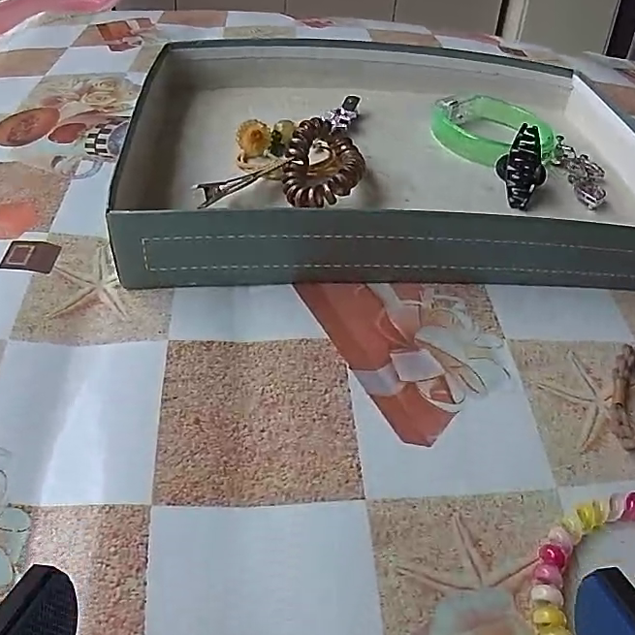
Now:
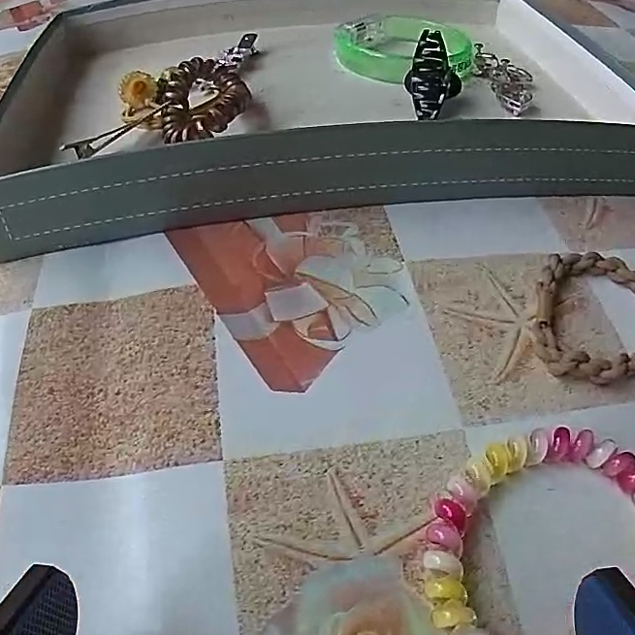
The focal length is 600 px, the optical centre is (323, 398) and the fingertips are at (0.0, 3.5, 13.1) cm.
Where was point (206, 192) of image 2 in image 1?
[335, 254]
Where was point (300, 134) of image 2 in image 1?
[419, 215]
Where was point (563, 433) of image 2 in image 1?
out of view
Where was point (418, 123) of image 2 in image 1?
[515, 215]
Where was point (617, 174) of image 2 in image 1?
out of view
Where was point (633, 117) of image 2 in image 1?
out of view
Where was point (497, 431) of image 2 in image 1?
[583, 492]
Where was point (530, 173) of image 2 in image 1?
[606, 269]
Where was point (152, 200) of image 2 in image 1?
[286, 254]
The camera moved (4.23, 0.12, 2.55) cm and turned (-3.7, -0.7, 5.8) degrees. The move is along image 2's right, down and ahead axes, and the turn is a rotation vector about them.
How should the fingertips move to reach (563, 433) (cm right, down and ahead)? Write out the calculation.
In image 1: out of view, so can't triangulate
Depth by eye ~ 14.9 cm
Right of the camera ~ 6.3 cm
Down from the camera ~ 0.9 cm
Offset = (right, down, depth) - fingertips = (6.3, 0.9, 14.9) - (0.0, 3.5, 13.1) = (6.3, -2.6, 1.8) cm
Is that point where the fingertips would close? no
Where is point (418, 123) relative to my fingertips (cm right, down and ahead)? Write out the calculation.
In image 1: (515, 215)
Lens distortion: too large to triangulate
Depth by eye ~ 18.4 cm
Right of the camera ~ 3.2 cm
Down from the camera ~ -9.2 cm
Offset = (right, down, depth) - fingertips = (3.2, -9.2, 18.4) - (0.0, 3.5, 13.1) = (3.2, -12.7, 5.3) cm
Is that point where the fingertips would close? no
